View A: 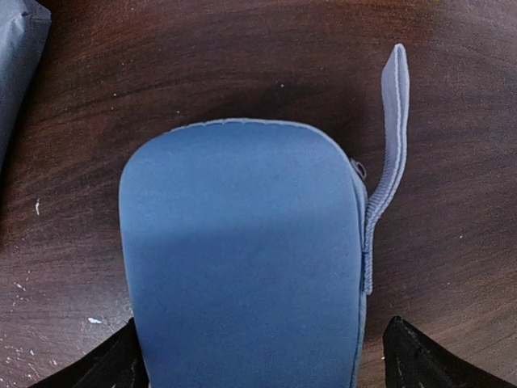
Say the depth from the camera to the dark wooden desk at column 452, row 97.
0.11 m.
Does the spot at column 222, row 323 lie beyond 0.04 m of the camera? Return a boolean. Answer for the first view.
True
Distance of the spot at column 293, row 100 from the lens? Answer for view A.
0.11 m.
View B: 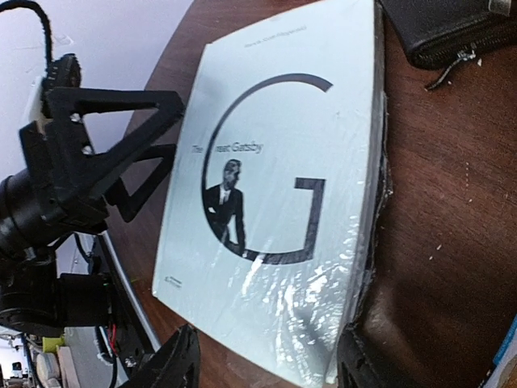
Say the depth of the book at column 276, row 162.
0.14 m.
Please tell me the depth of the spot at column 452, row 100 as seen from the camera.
0.11 m.
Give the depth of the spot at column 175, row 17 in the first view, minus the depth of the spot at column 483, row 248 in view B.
0.03 m.
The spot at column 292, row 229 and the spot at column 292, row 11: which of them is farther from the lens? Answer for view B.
The spot at column 292, row 11.
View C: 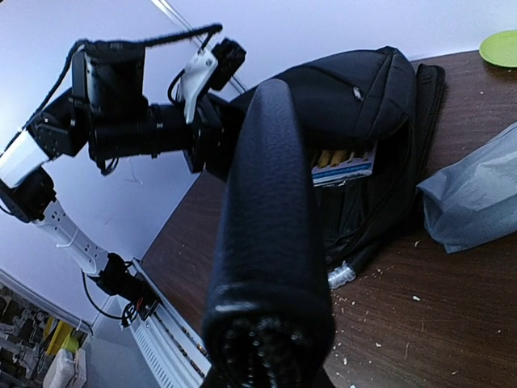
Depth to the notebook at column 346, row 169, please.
0.39 m.
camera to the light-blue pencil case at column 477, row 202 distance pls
0.21 m.
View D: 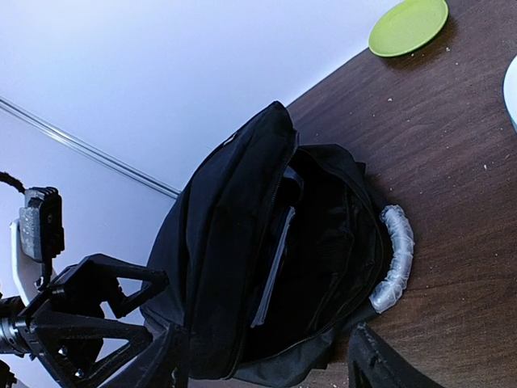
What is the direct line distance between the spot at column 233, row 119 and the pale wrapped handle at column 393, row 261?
0.53 m.
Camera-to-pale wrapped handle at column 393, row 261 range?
0.22 m.
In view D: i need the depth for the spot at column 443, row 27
0.29 m.
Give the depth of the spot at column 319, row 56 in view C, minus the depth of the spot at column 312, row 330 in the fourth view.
0.48 m.
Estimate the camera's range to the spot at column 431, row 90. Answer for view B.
0.11 m.
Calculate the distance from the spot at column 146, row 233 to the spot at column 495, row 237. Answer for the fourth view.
0.93 m.
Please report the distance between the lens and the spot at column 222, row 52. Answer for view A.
0.11 m.
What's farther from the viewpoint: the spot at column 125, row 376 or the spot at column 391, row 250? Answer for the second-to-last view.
The spot at column 125, row 376.
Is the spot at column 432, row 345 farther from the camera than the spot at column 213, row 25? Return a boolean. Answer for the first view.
False
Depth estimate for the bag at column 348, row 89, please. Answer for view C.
0.35 m.
